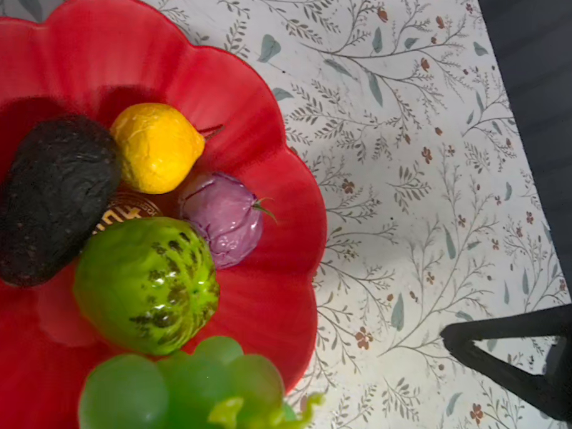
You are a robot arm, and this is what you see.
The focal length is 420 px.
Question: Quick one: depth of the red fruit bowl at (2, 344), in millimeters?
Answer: 216 mm.

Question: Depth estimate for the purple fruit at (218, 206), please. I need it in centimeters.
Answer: 25.1 cm.

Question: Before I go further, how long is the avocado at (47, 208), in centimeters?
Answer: 8.7 cm.

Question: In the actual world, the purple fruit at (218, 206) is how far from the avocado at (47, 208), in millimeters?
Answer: 93 mm.

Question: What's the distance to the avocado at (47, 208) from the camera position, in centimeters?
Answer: 20.7 cm.

